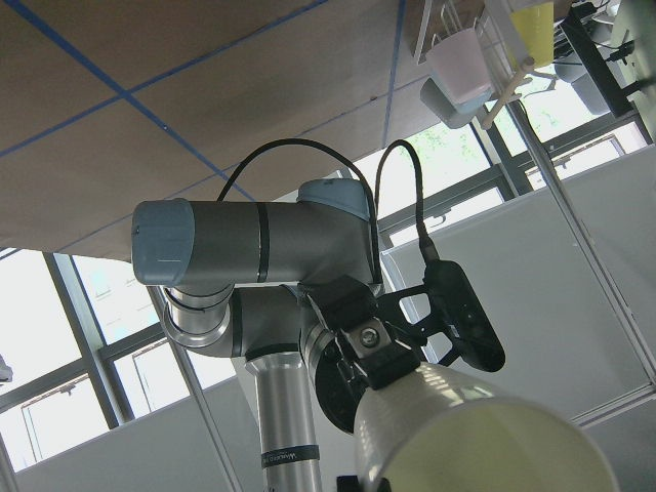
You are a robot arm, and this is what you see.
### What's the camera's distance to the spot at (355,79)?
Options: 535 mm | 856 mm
856 mm

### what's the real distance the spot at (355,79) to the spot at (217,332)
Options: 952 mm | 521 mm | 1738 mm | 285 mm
521 mm

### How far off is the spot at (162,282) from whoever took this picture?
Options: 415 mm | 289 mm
415 mm

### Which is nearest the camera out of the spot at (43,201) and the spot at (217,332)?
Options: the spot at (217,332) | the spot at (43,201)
the spot at (217,332)

